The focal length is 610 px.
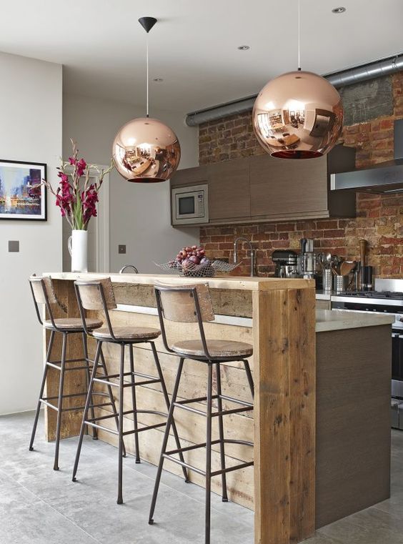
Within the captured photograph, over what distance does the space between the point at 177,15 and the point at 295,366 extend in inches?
100

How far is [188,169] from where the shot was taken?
20.8 ft

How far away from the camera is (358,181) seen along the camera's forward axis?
464 centimetres

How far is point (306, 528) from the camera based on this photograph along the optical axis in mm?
2631

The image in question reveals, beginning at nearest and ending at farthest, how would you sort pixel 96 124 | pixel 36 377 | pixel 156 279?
pixel 156 279
pixel 36 377
pixel 96 124

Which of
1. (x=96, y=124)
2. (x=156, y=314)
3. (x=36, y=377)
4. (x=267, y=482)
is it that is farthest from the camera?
(x=96, y=124)

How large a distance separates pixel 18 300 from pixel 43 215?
716 millimetres

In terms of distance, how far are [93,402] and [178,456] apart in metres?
1.04

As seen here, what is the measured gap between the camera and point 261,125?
8.39ft

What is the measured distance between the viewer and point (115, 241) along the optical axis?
6168mm

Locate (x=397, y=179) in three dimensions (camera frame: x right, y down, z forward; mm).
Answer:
(1416, -666, 4375)

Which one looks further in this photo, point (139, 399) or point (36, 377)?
point (36, 377)

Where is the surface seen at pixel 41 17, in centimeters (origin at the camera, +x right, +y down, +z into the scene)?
(-105, -167, 398)

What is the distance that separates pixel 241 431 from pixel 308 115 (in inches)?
60.5

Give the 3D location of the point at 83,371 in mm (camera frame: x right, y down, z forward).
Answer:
(-817, 686, 4188)

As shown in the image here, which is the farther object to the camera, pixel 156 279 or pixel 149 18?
pixel 149 18

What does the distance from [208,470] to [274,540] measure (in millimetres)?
402

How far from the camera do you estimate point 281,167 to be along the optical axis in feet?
17.6

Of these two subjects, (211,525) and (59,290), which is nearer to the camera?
(211,525)

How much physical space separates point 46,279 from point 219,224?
110 inches

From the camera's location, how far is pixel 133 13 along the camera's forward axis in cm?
390

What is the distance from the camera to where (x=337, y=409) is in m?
2.76

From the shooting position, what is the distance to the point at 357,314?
296 centimetres
